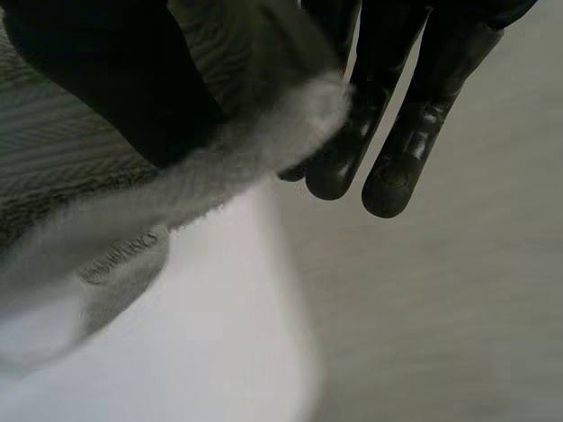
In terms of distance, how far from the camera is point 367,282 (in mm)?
590

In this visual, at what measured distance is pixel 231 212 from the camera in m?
0.556

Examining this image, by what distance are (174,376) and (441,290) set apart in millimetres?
401

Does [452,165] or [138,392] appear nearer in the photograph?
[138,392]

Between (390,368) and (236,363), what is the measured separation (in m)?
0.272

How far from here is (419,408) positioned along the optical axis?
0.586 meters

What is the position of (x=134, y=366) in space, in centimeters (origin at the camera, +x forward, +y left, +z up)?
(37.2, 15.5, -16.4)

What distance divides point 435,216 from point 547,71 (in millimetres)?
233

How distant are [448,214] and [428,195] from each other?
0.039 m

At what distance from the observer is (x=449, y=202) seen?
1.721ft

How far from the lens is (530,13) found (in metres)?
0.455

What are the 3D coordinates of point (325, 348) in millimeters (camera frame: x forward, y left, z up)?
(638, -78, -247)

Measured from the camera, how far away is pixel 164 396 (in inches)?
15.44

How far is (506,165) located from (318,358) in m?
0.438

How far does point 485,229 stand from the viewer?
0.510m

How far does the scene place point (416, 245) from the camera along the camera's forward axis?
0.551 metres

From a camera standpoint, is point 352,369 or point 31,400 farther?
point 352,369

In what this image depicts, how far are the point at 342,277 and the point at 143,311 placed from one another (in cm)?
33.3

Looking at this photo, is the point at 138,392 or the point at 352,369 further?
the point at 352,369

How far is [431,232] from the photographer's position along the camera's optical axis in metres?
0.540

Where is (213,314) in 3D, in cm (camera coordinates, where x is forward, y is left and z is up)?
(47.9, 9.2, -14.0)
